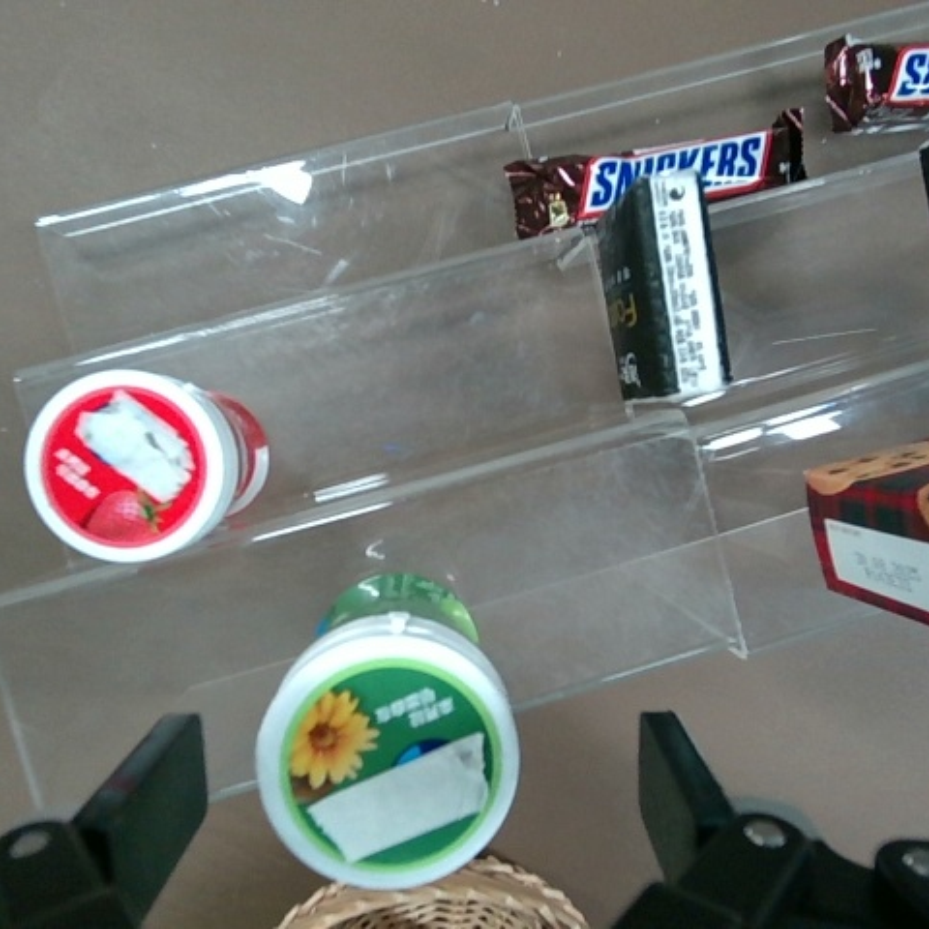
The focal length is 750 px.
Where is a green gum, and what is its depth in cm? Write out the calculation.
Location: (386, 746)
Edges: (293, 668), (505, 817)
Size in the image = sqrt((505 - 293)**2 + (817 - 668)**2) = 259 px
Physical size ~ 5.4 cm
Depth = focal length * physical size / size in the image = 750 * 5.4 / 259 = 15.6 cm
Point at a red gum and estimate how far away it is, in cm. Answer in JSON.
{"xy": [138, 467], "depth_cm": 20.6}
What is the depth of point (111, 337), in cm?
37.2
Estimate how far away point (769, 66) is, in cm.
39.6
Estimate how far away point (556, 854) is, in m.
0.397
